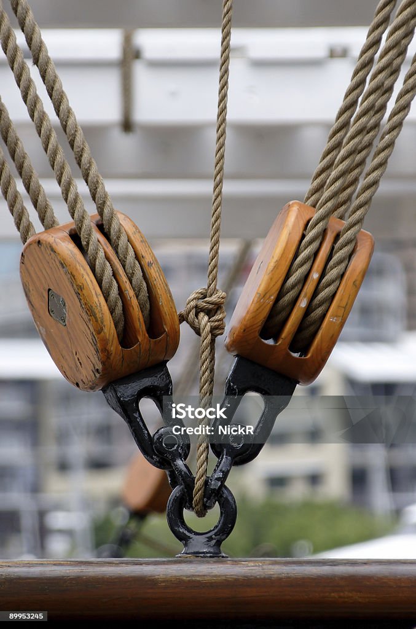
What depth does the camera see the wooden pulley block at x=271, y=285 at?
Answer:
1.50m
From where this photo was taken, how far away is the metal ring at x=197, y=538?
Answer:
1.49m
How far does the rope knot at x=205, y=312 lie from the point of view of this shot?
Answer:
1.54m
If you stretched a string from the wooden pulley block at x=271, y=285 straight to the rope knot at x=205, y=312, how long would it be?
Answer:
0.10m
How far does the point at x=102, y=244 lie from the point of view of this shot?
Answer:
1.51m
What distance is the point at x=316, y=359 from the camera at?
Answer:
1.52m
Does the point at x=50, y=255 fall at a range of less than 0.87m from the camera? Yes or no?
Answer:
no
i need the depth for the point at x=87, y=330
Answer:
1.48m
